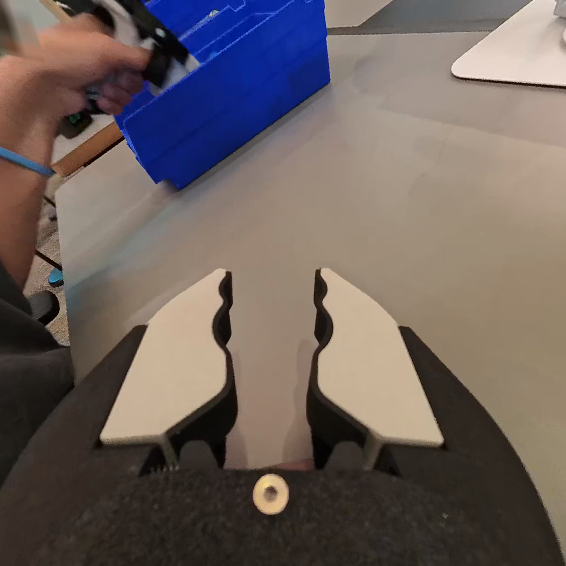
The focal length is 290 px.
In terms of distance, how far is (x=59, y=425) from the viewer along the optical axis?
0.199 ft

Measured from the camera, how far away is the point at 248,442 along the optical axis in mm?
175

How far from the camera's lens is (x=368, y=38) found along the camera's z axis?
464 millimetres

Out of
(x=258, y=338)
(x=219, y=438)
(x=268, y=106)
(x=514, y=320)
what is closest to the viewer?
(x=219, y=438)

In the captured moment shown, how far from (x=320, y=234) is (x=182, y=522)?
0.233 m

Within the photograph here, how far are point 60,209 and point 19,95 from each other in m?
0.299

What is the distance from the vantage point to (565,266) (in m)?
0.173

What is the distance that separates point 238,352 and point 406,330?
0.487 feet

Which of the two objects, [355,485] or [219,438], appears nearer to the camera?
[355,485]

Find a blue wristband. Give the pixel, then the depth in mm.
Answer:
(4, 153), 278 mm

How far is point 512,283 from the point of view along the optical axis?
0.178 meters

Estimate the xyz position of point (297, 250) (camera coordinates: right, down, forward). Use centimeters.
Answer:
(1.2, -2.7, 25.6)

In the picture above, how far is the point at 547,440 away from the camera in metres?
0.131

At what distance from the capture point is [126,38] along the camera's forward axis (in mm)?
325

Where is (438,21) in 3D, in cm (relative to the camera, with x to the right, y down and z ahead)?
(20.9, -35.0, 41.2)

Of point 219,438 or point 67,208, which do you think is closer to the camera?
point 219,438

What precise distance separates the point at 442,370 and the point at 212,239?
270mm

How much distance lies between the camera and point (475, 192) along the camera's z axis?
8.88 inches
